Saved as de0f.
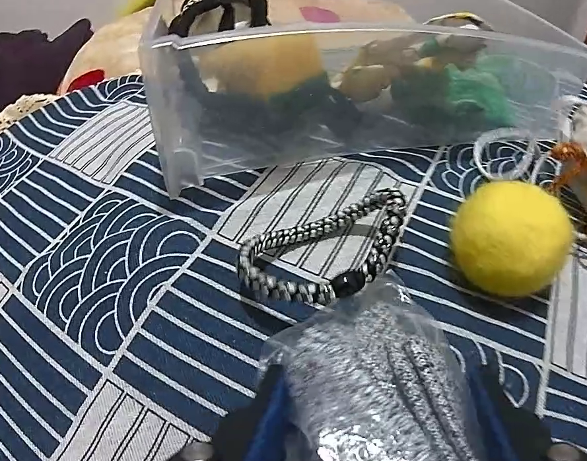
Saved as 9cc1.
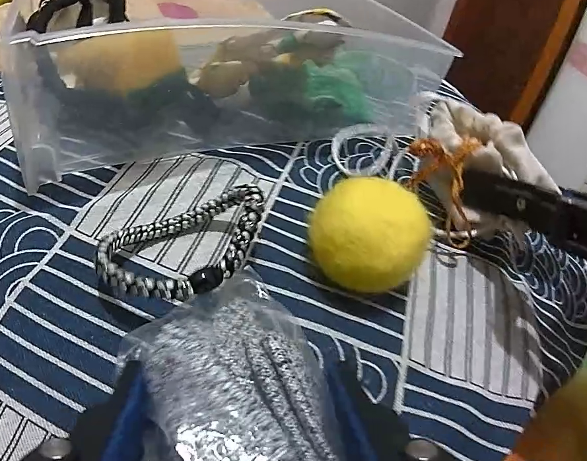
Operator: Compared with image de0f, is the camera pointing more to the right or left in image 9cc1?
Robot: Right.
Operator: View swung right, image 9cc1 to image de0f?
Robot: No.
